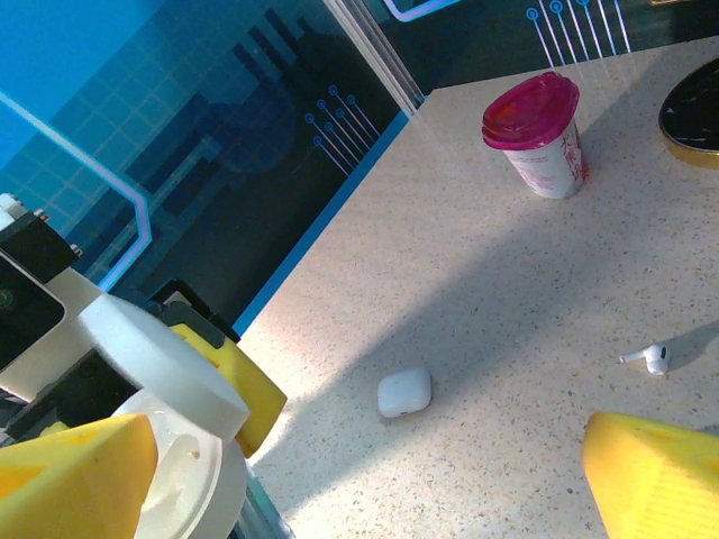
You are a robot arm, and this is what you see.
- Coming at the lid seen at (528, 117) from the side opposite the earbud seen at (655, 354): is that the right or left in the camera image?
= left
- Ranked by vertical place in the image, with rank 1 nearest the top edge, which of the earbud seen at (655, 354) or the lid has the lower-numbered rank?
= the lid
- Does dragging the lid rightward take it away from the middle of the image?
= yes
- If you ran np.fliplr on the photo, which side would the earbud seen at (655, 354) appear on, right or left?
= left
